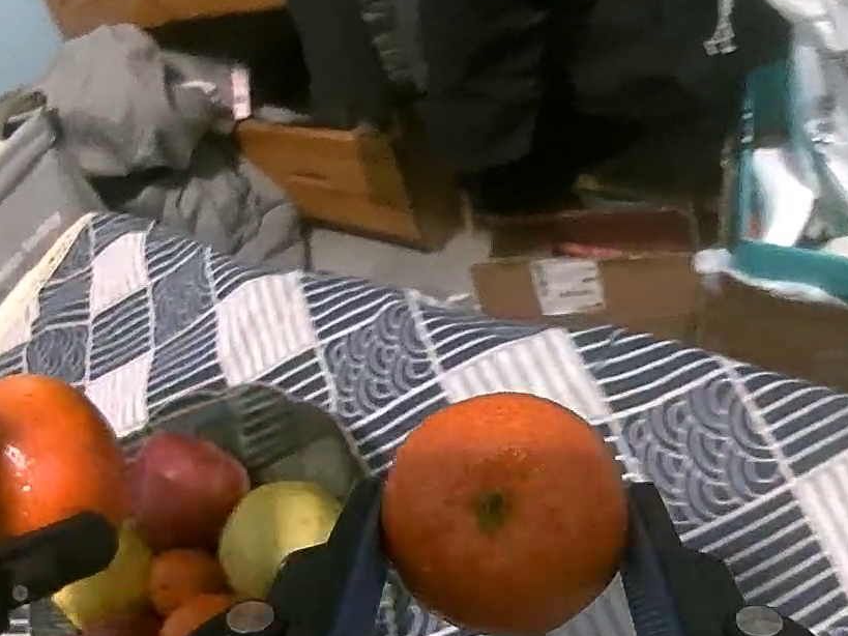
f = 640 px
(1) Destination is the orange near (503, 508). Moving the red apple near (186, 484) there: closer to the camera or farther from the camera?
Solution: closer
(2) Hey, quick question: would the orange near (503, 508) be too wide for the gripper if the fingers open to 0.06m? Answer yes or no.
Solution: no
(3) Look at the orange near (503, 508): is the red apple near (186, 484) to its left or its right in the photo?
Solution: left
